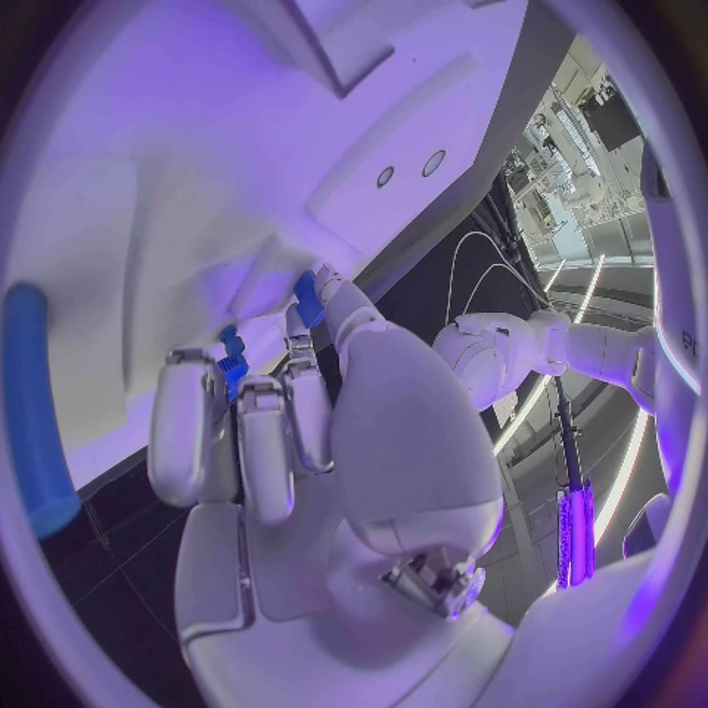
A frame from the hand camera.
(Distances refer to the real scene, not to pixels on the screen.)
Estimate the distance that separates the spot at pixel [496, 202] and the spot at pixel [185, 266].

Approx. 83.9 cm

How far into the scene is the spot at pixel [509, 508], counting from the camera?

Approx. 160.3 cm

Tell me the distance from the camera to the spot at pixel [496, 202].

Approx. 50.8 cm

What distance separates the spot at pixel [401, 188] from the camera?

Approx. 12.0 cm

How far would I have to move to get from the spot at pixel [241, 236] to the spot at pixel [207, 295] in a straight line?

Approx. 3.2 cm

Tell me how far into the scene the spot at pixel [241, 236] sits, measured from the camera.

Approx. 7.5 cm

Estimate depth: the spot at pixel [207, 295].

Approx. 8.5 cm

